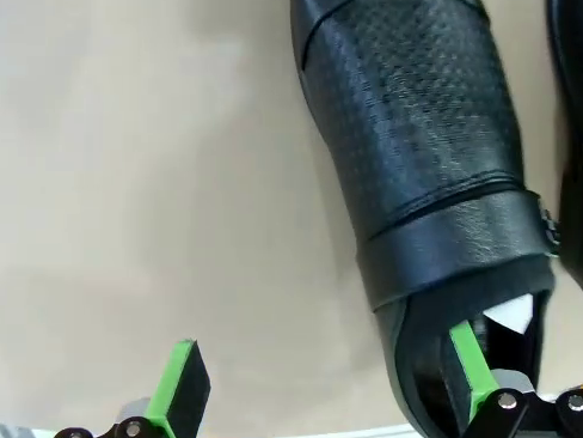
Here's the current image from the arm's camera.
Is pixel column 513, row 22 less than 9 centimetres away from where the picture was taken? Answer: No.
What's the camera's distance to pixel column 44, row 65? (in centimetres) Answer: 17.7
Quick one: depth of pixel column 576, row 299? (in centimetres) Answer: 25.2
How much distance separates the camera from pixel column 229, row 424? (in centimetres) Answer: 27.1
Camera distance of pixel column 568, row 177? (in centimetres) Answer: 21.2
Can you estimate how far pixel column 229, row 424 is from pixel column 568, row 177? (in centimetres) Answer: 26.5
